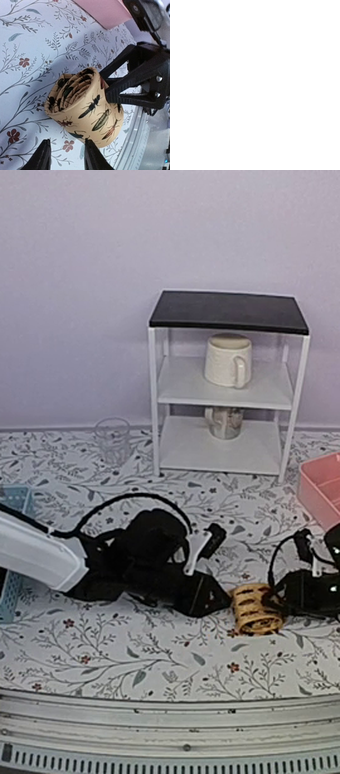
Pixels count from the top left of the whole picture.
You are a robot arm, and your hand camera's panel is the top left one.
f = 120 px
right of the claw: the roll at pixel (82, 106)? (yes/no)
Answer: yes
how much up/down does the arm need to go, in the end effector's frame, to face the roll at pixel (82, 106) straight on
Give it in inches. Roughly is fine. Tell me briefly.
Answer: Target offset 1 in up.
